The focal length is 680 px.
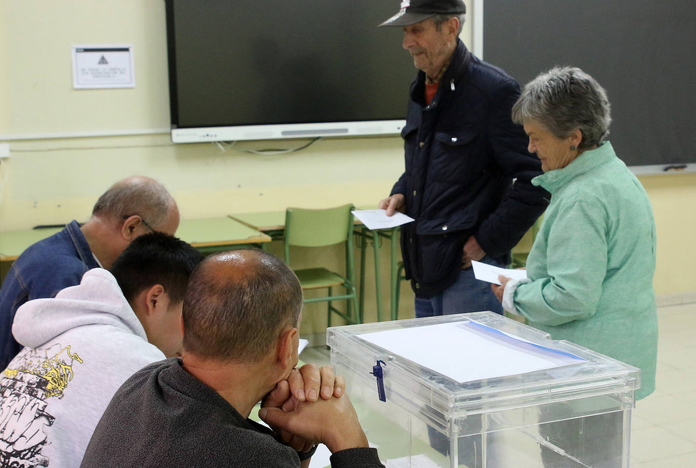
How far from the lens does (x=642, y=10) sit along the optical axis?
5.04 metres

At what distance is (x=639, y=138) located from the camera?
514 centimetres

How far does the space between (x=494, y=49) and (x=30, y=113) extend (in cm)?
305

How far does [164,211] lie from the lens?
2.05m

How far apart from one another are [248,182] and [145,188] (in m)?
2.41

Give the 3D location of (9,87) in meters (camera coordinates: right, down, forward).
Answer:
(-1.95, -0.84, 3.90)

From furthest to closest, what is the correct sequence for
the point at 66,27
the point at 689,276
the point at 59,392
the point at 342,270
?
the point at 689,276, the point at 342,270, the point at 66,27, the point at 59,392

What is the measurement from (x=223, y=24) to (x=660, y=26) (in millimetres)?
3261

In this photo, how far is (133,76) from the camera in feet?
13.5

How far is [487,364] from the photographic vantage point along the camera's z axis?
98cm

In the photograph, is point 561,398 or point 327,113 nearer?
point 561,398

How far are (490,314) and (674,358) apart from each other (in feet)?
10.8

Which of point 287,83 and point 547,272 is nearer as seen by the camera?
point 547,272

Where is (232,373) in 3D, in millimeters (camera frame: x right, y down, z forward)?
(-155, 186, 906)

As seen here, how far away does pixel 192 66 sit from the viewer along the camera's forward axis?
411cm

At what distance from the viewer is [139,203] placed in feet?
6.57

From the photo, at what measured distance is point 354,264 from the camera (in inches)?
182

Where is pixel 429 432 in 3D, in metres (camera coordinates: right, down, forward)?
(0.11, 0.27, 0.92)

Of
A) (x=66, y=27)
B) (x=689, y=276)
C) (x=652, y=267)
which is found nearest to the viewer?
(x=652, y=267)

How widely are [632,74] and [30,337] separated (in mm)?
4854

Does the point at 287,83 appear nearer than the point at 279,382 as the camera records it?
No

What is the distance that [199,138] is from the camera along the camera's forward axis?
4176mm

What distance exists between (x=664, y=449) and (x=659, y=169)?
2.95 metres
